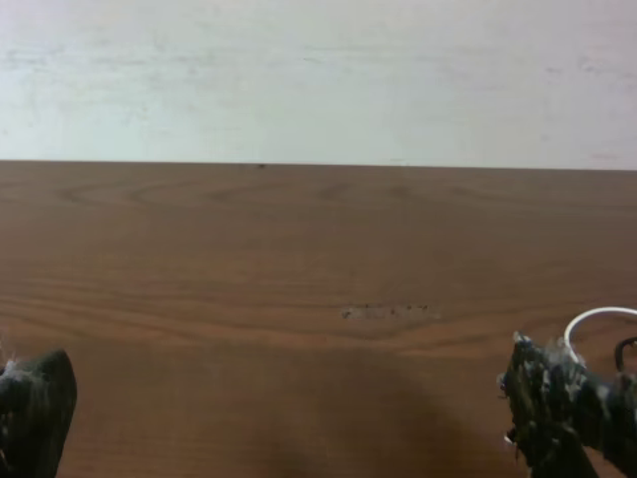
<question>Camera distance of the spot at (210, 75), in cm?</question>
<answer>54.6 centimeters</answer>
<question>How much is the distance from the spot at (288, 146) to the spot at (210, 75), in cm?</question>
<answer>13.9 centimeters</answer>
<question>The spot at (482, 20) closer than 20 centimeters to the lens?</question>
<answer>no</answer>
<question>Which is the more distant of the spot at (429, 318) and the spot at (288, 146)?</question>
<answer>the spot at (288, 146)</answer>
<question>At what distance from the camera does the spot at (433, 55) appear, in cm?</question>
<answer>54.1 centimeters</answer>
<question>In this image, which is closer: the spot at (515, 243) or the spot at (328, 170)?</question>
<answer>the spot at (515, 243)</answer>
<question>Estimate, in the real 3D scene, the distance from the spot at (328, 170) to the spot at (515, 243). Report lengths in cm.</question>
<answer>24.8 centimeters</answer>
